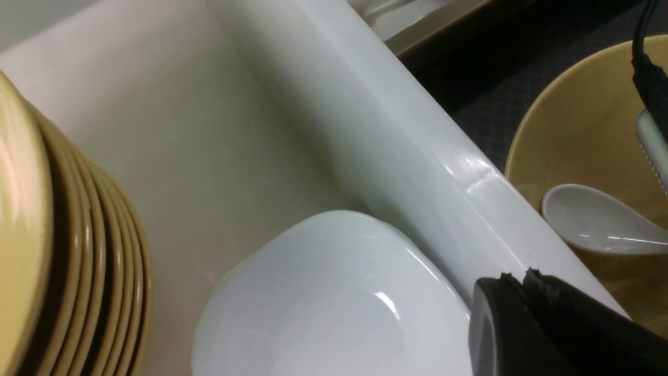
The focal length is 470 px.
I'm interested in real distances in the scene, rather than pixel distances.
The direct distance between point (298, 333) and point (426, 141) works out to 4.7 in.
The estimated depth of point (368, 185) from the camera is 11.0 in.
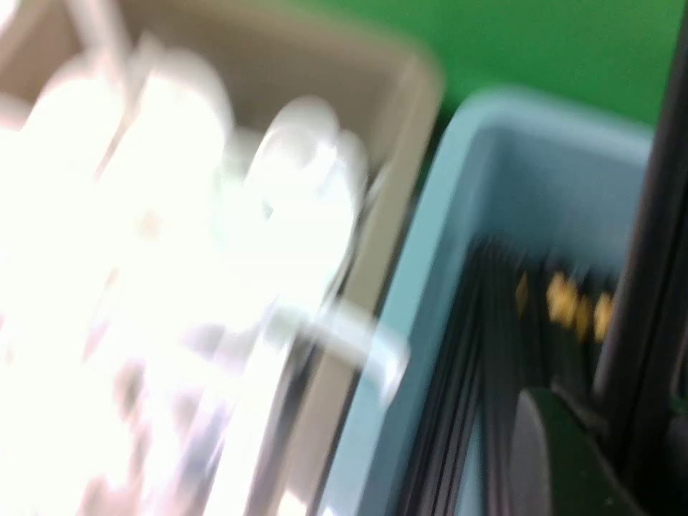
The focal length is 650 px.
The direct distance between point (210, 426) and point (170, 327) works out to 1.7 in.
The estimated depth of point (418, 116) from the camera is 13.2 in.
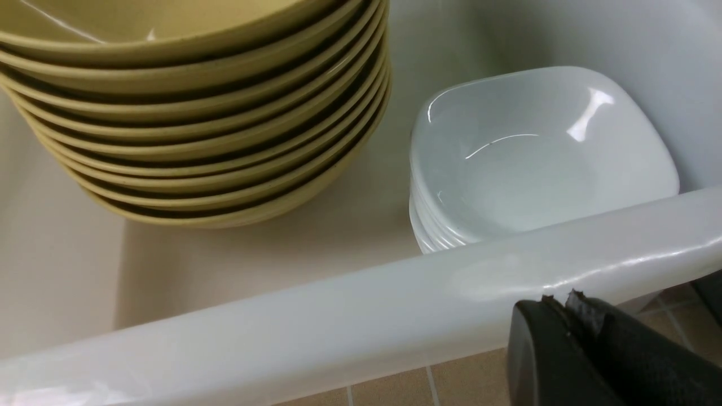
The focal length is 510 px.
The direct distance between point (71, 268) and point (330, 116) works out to 9.5 in.
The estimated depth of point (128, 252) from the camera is 14.7 in.
